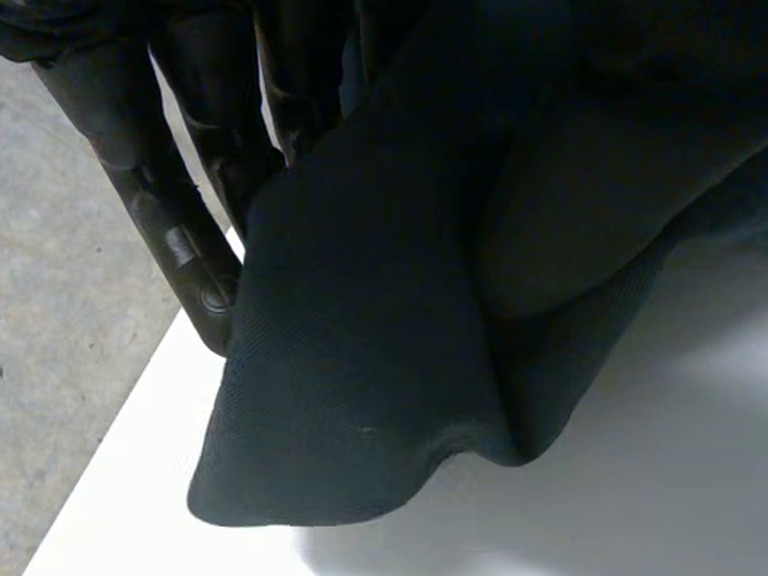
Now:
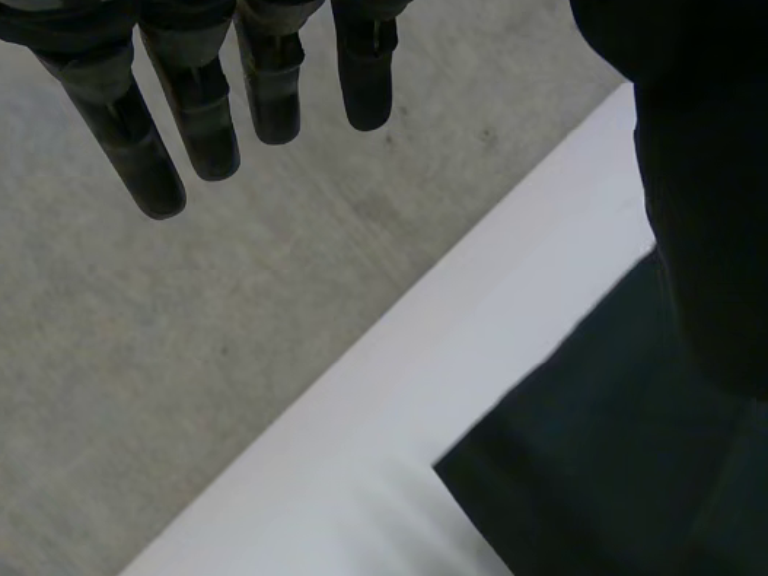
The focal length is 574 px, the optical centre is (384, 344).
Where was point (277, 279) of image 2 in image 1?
[42, 259]
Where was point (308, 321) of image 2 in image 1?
[105, 302]
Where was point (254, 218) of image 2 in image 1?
out of view
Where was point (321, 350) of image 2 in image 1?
[136, 334]
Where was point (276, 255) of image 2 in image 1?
[29, 229]
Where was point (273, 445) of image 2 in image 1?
[104, 469]
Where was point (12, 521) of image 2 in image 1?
out of view
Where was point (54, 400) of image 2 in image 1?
out of view
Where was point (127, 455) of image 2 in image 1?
out of view
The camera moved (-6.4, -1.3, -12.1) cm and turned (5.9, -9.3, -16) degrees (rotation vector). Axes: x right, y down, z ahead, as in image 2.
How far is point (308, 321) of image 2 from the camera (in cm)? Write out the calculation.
Same point in image 1: (105, 302)
Lens distortion: small
Without the rotation = (105, 302) rotated by (-5.9, 9.3, 16) degrees = (226, 303)
Parallax in x = 226 - 308 = -82 px
Pixels from centre = 226 - 384 = -158 px
Depth = (focal length · move right - pixels from centre · move ahead) / parallax = (574 · (-6.4) - (-158) · (-12.1)) / (-82) = (-3673.6 - 1911.8) / (-82) = -5585.4 / (-82) = 68.1 cm
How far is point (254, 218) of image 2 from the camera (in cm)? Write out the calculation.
Same point in image 1: out of view, so can't triangulate
Depth by eye ≈ 63.4 cm
